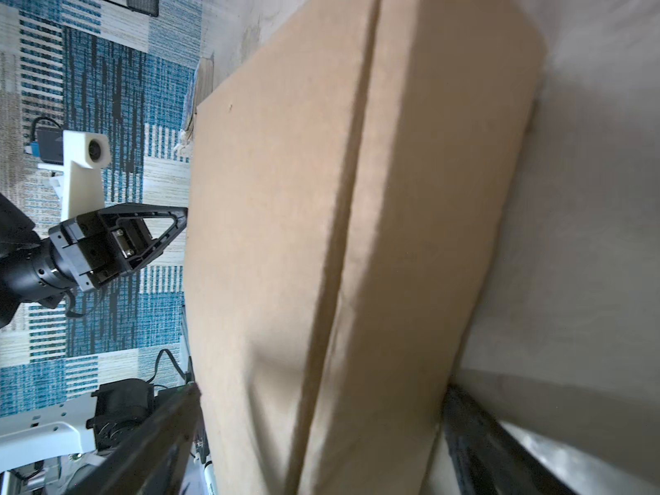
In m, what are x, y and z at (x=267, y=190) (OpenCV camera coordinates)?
(-0.021, -0.018, 0.092)

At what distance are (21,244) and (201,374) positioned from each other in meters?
0.265

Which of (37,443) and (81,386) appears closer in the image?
(37,443)

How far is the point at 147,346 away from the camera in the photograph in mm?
736

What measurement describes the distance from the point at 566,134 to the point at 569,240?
0.026m

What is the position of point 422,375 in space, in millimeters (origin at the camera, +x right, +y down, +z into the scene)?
(27, 35, 83)

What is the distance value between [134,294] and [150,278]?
0.053 m

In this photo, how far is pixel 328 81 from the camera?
0.211 ft

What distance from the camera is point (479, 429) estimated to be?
7.6 cm

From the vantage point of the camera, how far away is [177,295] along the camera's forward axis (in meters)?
0.752

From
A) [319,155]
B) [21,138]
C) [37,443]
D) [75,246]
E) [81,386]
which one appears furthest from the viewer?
[81,386]

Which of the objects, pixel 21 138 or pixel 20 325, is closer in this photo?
pixel 21 138

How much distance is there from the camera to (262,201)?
0.095 metres

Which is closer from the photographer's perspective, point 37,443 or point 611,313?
point 611,313

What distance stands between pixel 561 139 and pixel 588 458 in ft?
0.245

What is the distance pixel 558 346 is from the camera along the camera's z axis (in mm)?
75

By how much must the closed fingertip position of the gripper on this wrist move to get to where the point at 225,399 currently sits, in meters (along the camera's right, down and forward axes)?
(-0.043, 0.015, 0.030)

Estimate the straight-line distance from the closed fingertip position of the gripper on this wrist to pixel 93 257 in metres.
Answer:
0.284

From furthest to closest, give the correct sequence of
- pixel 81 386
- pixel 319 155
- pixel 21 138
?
pixel 81 386, pixel 21 138, pixel 319 155

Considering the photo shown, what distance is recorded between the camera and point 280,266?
8.2 cm

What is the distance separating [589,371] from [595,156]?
4.9cm

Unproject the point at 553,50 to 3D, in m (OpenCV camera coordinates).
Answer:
(0.060, -0.050, 0.076)

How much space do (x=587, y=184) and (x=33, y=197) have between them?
0.845m

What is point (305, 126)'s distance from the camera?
7.2 centimetres

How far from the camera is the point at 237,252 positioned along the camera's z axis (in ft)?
0.388

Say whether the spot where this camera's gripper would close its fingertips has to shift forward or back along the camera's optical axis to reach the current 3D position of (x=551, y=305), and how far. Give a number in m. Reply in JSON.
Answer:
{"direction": "back", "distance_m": 0.018}

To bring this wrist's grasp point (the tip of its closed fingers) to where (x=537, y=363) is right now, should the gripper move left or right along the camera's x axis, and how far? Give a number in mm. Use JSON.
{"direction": "right", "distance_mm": 61}
